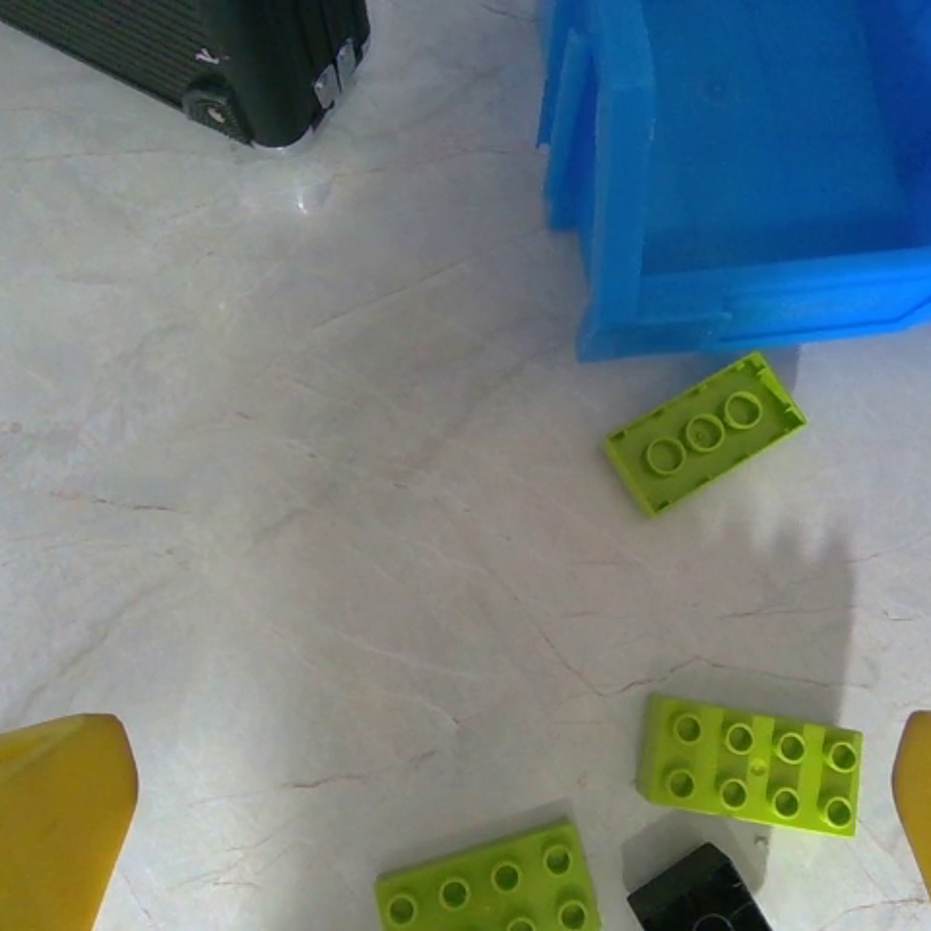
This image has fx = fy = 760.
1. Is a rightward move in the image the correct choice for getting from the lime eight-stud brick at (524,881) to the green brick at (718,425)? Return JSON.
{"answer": "yes"}
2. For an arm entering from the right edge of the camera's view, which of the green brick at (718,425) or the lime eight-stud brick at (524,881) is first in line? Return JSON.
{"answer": "the green brick"}
